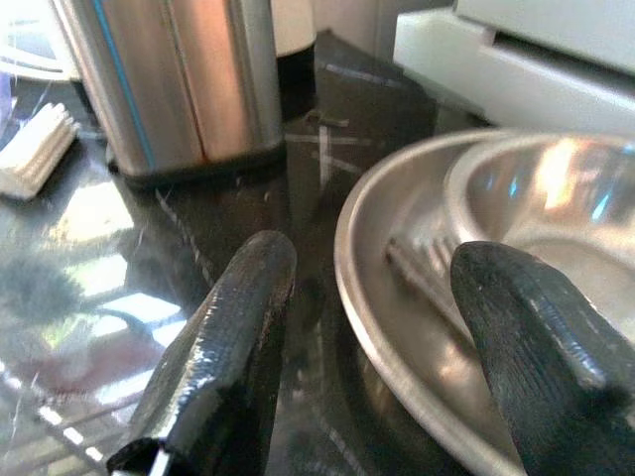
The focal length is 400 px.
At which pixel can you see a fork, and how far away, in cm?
(427, 278), 16.4 cm

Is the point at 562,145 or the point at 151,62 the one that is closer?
the point at 562,145

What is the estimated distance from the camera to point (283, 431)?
0.438 ft

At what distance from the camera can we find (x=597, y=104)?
0.859 ft

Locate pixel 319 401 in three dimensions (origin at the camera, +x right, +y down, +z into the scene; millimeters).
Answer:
(-1, 57, 140)

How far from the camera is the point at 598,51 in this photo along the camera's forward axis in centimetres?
25.9

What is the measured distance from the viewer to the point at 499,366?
77mm

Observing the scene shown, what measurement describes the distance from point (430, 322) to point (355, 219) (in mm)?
51

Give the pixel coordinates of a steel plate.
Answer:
(392, 317)

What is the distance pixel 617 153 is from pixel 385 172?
0.322 ft

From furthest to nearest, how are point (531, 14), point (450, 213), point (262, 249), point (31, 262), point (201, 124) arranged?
1. point (531, 14)
2. point (201, 124)
3. point (31, 262)
4. point (450, 213)
5. point (262, 249)

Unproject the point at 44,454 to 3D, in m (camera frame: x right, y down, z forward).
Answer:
(-0.091, 0.070, 0.129)

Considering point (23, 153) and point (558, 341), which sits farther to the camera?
point (23, 153)

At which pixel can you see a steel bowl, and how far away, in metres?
(555,213), 0.182 metres

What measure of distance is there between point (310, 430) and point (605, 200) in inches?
6.26

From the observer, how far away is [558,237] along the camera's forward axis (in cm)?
18.1

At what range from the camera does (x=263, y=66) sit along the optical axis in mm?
236

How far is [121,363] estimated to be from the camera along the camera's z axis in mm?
155

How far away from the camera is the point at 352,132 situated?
300mm

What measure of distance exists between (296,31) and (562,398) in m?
0.343
